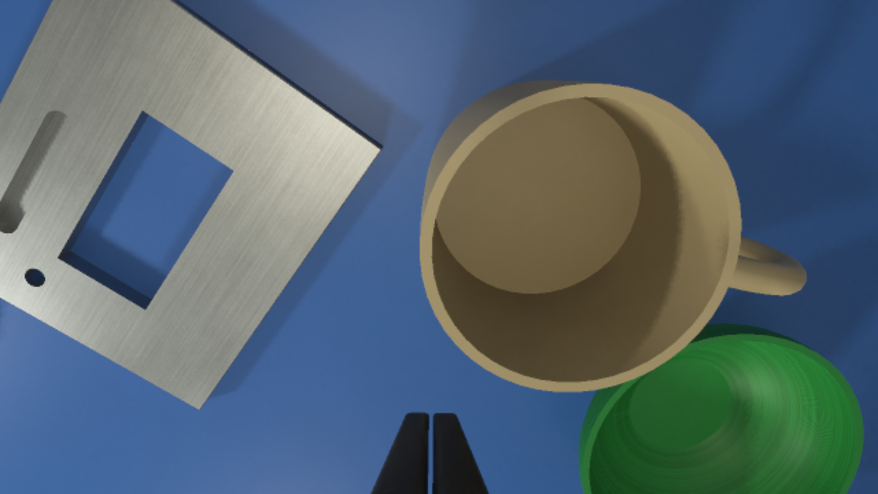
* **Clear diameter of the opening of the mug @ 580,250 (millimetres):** 81
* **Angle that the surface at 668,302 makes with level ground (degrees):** 89
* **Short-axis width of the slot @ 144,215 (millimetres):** 37
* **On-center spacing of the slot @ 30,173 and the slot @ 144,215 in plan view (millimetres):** 41
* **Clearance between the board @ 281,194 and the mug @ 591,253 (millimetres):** 18
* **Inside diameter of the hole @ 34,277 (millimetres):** 8
